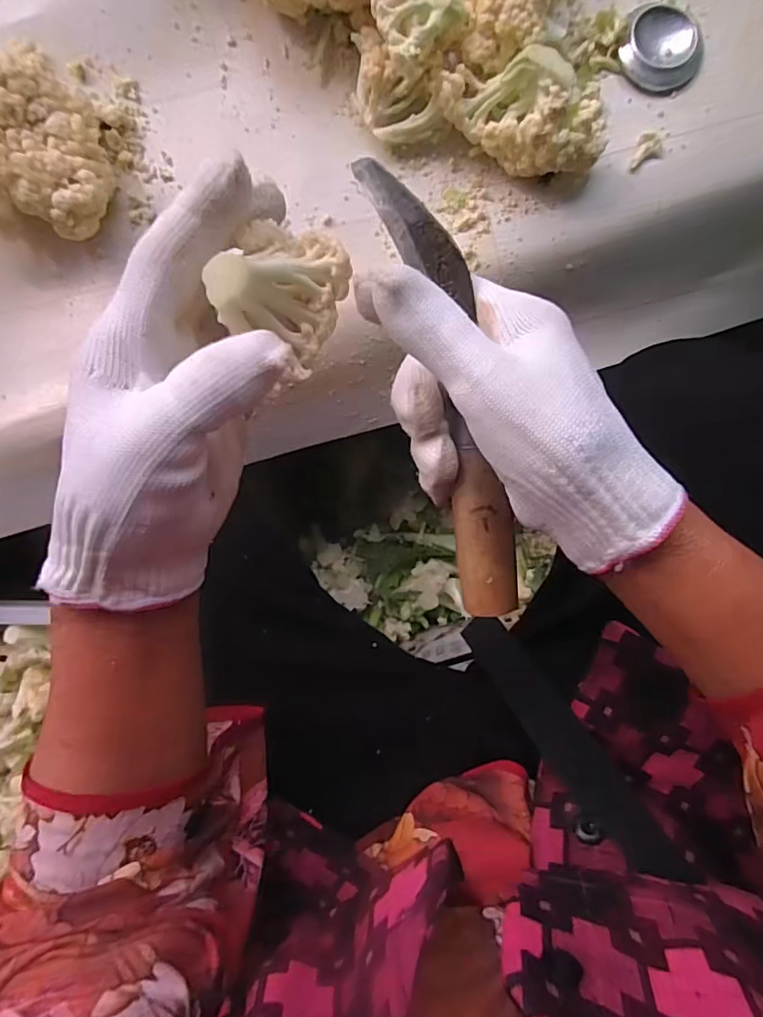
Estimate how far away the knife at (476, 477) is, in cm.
23.7
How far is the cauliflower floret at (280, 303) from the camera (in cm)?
21.6
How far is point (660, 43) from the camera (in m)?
0.386
